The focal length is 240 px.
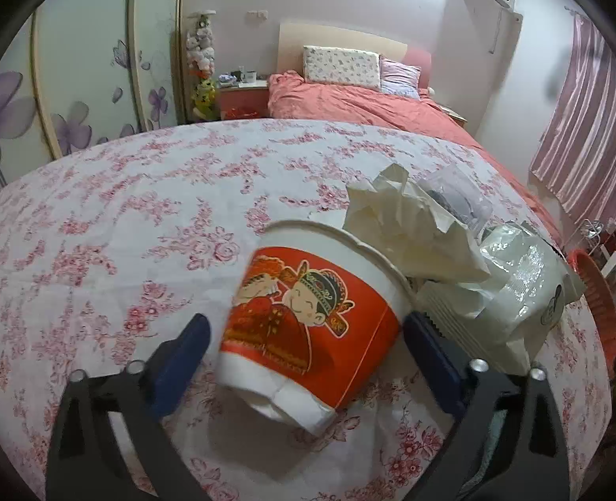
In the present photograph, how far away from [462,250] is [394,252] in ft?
0.121

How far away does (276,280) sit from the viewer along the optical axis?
9.4cm

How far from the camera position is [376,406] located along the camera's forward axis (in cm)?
10.5

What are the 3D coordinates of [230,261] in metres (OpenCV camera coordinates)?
(-0.051, 0.007, 0.155)

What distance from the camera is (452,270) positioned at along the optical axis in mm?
106

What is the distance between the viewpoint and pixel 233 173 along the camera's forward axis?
0.725ft

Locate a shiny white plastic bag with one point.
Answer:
(519, 285)

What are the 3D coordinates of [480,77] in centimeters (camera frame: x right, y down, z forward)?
(199.7, -200.1, 172.3)

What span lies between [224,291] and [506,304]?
0.155m

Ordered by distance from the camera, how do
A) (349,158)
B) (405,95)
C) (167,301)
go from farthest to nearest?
(405,95) > (349,158) > (167,301)

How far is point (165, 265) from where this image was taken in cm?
14.7

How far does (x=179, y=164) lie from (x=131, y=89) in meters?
1.395

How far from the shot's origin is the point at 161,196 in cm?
19.1

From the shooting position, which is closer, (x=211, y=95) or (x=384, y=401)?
(x=384, y=401)

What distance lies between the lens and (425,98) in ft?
5.801

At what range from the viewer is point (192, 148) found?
0.253 metres

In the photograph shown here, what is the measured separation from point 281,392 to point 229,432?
0.049 meters

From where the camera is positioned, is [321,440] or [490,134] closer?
[321,440]
